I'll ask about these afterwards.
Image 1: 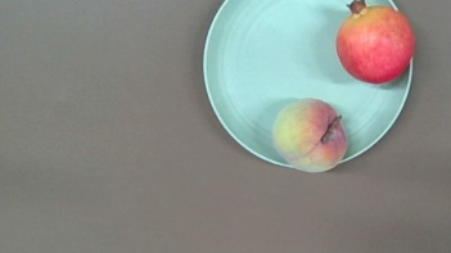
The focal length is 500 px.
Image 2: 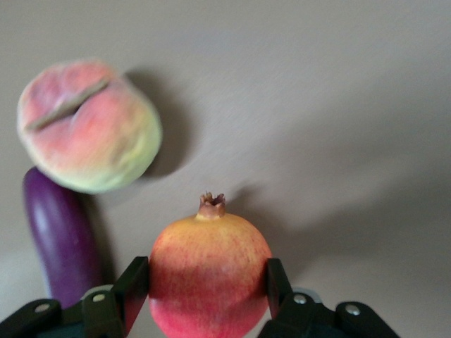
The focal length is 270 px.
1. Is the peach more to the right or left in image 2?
left
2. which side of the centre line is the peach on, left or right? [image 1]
right
